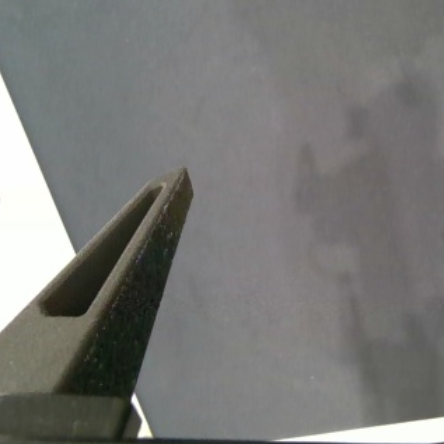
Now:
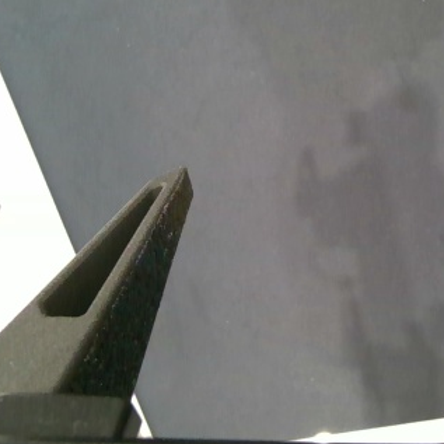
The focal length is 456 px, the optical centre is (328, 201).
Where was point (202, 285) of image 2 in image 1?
[201, 281]
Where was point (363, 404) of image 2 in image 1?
[363, 402]
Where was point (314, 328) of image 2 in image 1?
[314, 326]
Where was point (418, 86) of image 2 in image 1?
[420, 82]
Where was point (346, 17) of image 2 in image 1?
[348, 12]
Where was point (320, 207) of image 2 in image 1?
[320, 205]
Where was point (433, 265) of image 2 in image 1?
[434, 264]
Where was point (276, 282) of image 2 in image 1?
[276, 279]
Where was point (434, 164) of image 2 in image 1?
[437, 162]
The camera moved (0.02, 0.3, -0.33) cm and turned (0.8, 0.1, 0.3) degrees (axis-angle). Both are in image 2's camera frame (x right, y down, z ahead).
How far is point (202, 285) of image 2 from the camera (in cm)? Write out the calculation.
Match in image 1: (201, 281)
Lens distortion: small
Corrected for the turn = (201, 281) rotated by (-0.8, -0.1, -0.3) degrees = (200, 288)
Disparity in y = 288 - 285 = 3 px, too small to triangulate
Depth: about 36.6 cm
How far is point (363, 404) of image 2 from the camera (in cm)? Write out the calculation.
Match in image 1: (363, 402)
Lens distortion: small
Corrected for the turn = (363, 402) rotated by (-0.8, -0.1, -0.3) degrees = (363, 409)
Disparity in y = 409 - 404 = 5 px, too small to triangulate
Depth: about 37.2 cm
